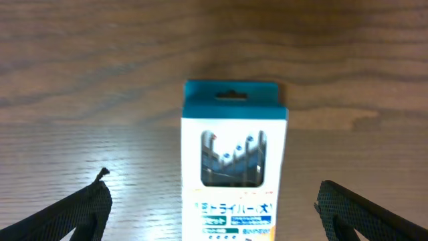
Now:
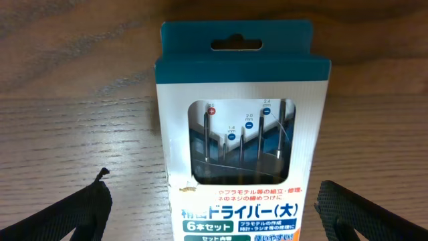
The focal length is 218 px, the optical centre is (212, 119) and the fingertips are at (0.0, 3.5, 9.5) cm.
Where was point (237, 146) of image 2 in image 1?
[231, 162]
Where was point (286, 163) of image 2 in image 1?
[262, 174]
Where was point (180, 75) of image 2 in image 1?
[197, 114]
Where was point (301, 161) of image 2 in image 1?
[272, 172]
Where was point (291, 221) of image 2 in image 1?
[267, 218]
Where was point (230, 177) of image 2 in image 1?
[226, 183]
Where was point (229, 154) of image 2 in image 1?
[225, 167]
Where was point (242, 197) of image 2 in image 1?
[233, 197]
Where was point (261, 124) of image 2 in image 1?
[247, 147]
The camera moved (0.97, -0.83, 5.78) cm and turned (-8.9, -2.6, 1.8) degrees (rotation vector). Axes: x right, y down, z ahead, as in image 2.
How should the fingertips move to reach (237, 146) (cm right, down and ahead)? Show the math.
Same point in image 1: (231, 162)
Lens distortion: small
With the camera's turn undone = (231, 162) rotated by (8.9, 2.6, -1.8) degrees = (241, 127)
Shift in y = 127 - 146 = -19 px
Pixels from centre = 127 - 119 = 8 px
Depth = (focal length * move down - pixels from centre * move ahead) / shift = (218 * (-0.83) - 8 * 5.78) / (-19) = (-180.94 - 46.24) / (-19) = -227.18 / (-19) = 12.0 cm
Right of the camera = (x - centre x) * depth / focal length = (237 - 212) * 12.0 / 218 = 1.4 cm
Down from the camera = (y - centre y) * depth / focal length = (146 - 119) * 12.0 / 218 = 1.5 cm
From the fingertips = (right, down, depth) - fingertips = (1.4, 1.5, 12.0) - (0.0, 3.5, 9.5) = (1.4, -2.0, 2.5) cm
Between the fingers? no
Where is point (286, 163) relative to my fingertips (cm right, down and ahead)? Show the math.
Same point in image 1: (262, 174)
Lens distortion: small
With the camera's turn undone = (262, 174) rotated by (8.9, 2.6, -1.8) degrees = (272, 138)
Shift in y = 138 - 163 = -25 px
Pixels from centre = 138 - 119 = 19 px
Depth = (focal length * move down - pixels from centre * move ahead) / shift = (218 * (-0.83) - 19 * 5.78) / (-25) = (-180.94 - 109.82) / (-25) = -290.76 / (-25) = 11.6 cm
Right of the camera = (x - centre x) * depth / focal length = (286 - 212) * 11.6 / 218 = 3.9 cm
Down from the camera = (y - centre y) * depth / focal length = (163 - 119) * 11.6 / 218 = 2.3 cm
From the fingertips = (right, down, depth) - fingertips = (3.9, 2.3, 11.6) - (0.0, 3.5, 9.5) = (3.9, -1.2, 2.1) cm
Between the fingers? no
